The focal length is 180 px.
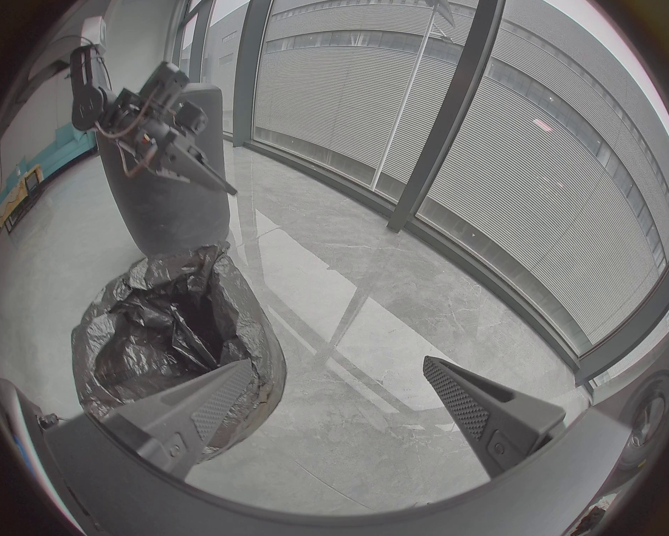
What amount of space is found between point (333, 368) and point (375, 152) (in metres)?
0.94

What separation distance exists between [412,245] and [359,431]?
28.08 inches

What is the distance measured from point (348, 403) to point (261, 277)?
0.39m

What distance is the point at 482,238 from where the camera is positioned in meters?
0.69

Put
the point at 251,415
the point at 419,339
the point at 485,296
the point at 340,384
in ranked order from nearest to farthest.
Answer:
the point at 251,415, the point at 340,384, the point at 419,339, the point at 485,296

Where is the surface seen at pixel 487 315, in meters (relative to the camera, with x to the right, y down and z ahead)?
(0.601, 0.184, 0.570)

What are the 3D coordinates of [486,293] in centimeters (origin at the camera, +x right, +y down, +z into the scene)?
(68.2, 11.5, 65.9)

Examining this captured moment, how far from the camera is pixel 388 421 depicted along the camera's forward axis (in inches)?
11.92

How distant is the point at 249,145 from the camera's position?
49.94 inches

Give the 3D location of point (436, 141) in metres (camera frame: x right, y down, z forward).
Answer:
(0.380, -0.468, 0.534)

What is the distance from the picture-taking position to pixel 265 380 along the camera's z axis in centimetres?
13.9

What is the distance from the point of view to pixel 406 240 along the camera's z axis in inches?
30.83

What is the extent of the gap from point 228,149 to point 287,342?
1.67 metres

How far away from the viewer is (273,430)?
0.849 ft

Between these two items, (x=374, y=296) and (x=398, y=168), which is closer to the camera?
(x=374, y=296)

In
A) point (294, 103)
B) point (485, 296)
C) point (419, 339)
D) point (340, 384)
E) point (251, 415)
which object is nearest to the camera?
point (251, 415)

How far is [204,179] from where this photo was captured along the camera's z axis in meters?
0.15

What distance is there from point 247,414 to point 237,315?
9.0cm

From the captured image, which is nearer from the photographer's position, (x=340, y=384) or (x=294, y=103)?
(x=340, y=384)

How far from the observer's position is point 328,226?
2.371 feet

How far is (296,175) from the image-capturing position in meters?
1.04

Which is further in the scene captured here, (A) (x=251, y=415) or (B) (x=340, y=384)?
(B) (x=340, y=384)

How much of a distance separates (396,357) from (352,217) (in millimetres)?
617
